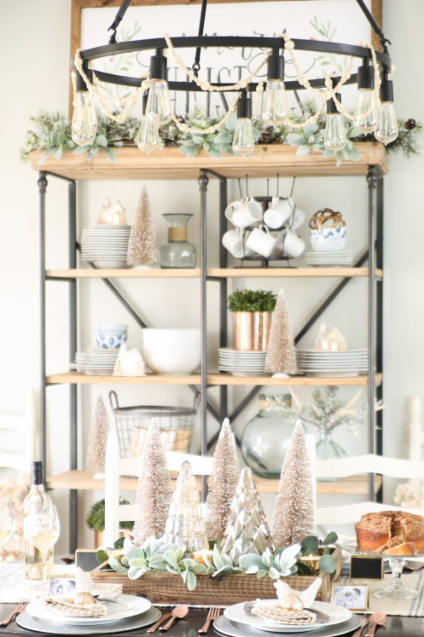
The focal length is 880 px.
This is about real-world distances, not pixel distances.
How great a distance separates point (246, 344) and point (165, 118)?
5.60 ft

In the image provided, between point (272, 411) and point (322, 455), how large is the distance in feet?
0.79

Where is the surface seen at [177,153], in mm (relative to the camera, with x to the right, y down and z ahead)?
(-124, -583, 3112)

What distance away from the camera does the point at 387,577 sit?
2.02 meters

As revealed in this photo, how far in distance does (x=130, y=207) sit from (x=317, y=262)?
85 cm

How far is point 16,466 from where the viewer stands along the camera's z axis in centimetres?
338

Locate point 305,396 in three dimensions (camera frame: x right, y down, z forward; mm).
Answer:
(368, 305, 3439)

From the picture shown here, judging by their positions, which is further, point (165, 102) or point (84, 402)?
point (84, 402)

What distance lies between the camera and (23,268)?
3.61 meters

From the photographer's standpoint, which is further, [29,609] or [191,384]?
[191,384]

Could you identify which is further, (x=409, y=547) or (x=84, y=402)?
(x=84, y=402)

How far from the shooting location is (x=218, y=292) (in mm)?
3481

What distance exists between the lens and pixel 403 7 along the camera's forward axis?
335 centimetres

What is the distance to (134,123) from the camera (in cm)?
317

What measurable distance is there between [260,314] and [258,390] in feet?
1.36

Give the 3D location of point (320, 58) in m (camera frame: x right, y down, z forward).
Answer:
(0.41, -0.99, 3.35)

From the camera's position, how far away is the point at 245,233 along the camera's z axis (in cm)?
324

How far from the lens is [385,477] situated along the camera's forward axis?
11.1 ft

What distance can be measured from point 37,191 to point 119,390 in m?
0.88

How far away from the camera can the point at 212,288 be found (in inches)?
137

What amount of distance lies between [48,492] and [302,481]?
1.95 meters
